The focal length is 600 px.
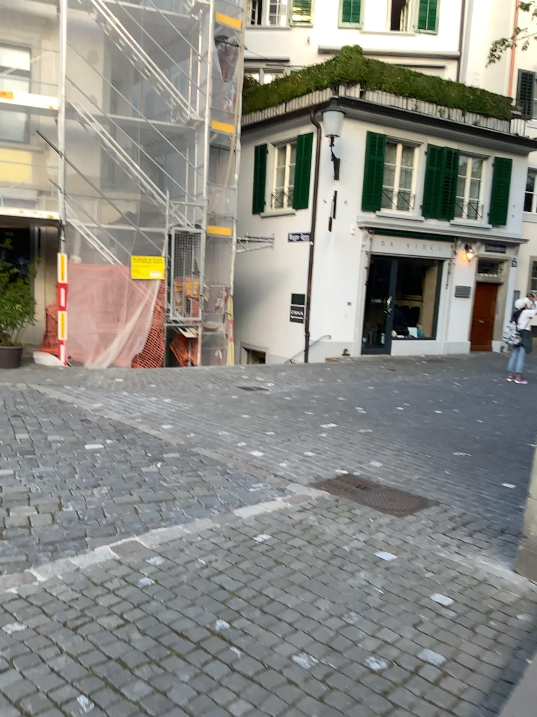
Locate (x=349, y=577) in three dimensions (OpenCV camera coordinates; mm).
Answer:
(456, 1253, 3316)

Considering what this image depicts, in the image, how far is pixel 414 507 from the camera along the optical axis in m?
4.43

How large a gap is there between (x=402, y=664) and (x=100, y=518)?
87.8 inches

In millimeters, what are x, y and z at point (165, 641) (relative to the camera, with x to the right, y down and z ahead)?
(-447, 1266, 2609)

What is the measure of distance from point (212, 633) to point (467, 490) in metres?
2.78

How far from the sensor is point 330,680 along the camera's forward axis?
2.37m

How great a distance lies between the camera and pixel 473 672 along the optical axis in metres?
2.47

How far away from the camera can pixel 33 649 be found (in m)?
2.48

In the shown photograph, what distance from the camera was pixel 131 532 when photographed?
3785 millimetres

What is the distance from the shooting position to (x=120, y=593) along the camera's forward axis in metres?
3.01

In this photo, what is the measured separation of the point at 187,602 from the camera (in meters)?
2.96

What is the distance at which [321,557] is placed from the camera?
3.56 m

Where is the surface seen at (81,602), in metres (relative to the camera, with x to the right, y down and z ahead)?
(-0.90, 1.22, 2.90)

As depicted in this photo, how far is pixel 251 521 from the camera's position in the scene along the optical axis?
4.09 m
